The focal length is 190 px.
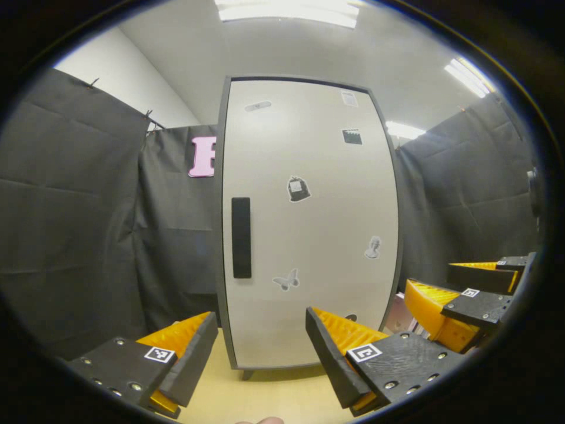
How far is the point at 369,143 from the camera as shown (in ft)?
1.344

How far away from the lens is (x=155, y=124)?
1242 mm

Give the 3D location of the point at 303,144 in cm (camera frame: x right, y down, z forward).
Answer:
(4.9, -16.9, 39.2)

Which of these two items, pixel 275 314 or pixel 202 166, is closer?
pixel 275 314

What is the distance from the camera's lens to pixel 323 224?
382mm

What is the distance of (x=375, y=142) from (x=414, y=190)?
0.830 m

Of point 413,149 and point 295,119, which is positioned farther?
point 413,149

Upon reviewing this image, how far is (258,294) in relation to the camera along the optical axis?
0.361 m

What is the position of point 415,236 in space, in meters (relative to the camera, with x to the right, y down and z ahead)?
(0.767, 0.151, 0.878)

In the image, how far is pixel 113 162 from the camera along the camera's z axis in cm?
80.7

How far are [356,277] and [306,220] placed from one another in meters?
0.191

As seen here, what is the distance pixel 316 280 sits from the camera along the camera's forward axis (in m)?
0.373

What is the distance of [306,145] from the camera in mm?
392

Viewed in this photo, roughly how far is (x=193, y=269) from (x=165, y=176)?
2.427ft

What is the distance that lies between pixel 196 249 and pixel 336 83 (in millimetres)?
1148

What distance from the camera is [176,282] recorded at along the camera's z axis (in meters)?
0.982

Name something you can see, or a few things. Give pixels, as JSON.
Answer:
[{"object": "wooden desk", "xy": [268, 397]}]

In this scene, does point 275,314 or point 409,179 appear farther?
point 409,179
